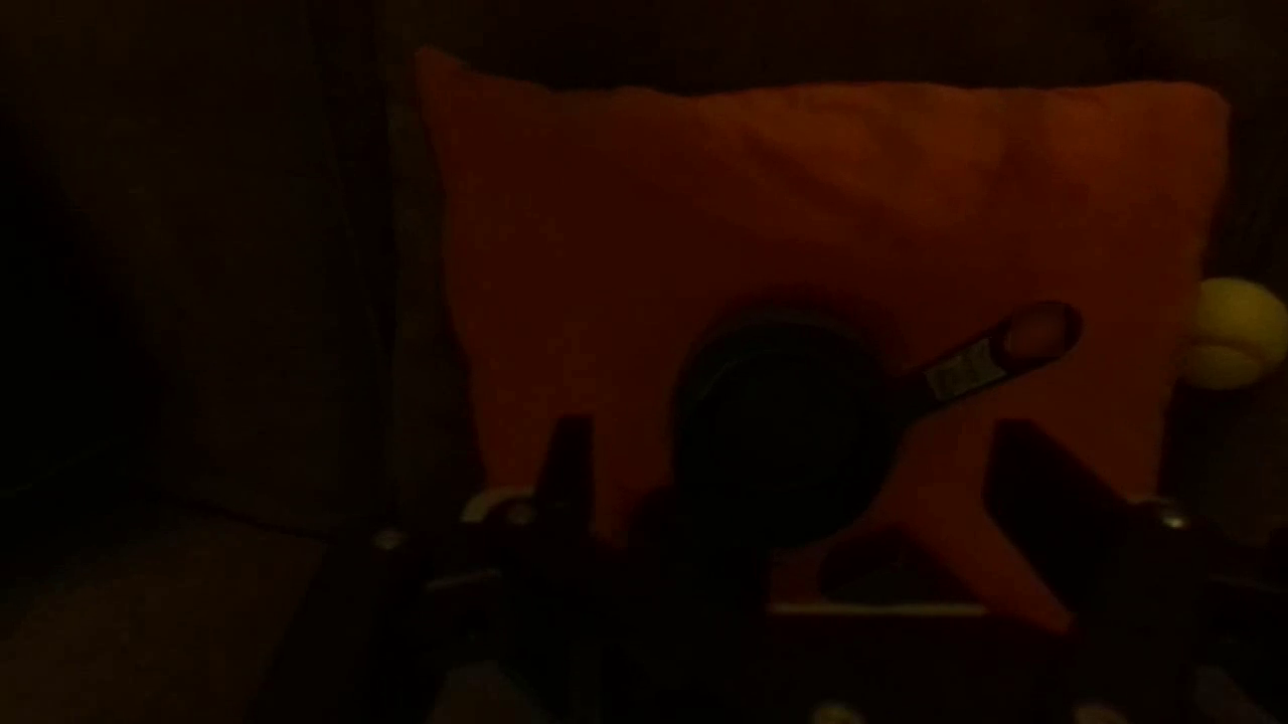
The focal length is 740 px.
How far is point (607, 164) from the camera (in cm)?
37.8
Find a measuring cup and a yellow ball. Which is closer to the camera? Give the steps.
Measuring cup: pixel (781, 393), depth ~ 33.9 cm
Yellow ball: pixel (1235, 332), depth ~ 39.0 cm
Comparison: 33.9 < 39.0
Closer to the camera: measuring cup
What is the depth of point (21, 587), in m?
0.575
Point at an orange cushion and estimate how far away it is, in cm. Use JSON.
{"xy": [624, 200], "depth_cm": 37.7}
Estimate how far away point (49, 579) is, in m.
0.584
